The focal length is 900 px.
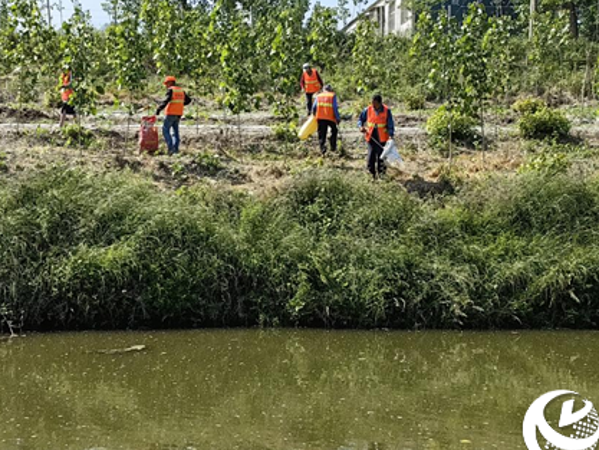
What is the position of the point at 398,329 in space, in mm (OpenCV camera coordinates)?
(1507, 1597, 13894)

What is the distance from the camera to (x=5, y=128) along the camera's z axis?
19.6 metres

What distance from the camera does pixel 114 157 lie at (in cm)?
1731

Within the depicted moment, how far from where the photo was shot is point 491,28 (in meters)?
20.3

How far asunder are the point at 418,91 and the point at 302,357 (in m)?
14.0

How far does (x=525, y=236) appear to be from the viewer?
1515cm

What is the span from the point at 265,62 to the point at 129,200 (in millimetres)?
7485

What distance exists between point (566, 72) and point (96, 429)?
2107 cm

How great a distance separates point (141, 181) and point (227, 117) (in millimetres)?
6802

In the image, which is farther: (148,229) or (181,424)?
(148,229)

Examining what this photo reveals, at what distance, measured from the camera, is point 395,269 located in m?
14.2

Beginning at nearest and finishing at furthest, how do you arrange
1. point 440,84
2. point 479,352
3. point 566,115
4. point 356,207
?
1. point 479,352
2. point 356,207
3. point 440,84
4. point 566,115

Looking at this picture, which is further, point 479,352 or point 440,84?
point 440,84

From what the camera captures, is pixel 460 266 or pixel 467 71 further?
pixel 467 71

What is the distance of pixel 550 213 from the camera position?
15.4 m

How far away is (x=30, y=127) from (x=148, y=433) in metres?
12.7

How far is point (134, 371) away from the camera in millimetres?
11130

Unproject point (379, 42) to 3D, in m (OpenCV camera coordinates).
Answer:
(2.74, -6.22, 30.63)

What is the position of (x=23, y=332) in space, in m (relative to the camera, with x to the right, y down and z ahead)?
(-4.11, 1.61, 13.28)

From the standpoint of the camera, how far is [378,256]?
1440 cm

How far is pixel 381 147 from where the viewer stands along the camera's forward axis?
1641cm

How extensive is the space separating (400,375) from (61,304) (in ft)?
17.6

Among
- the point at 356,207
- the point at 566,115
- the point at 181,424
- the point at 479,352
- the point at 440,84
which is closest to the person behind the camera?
the point at 181,424
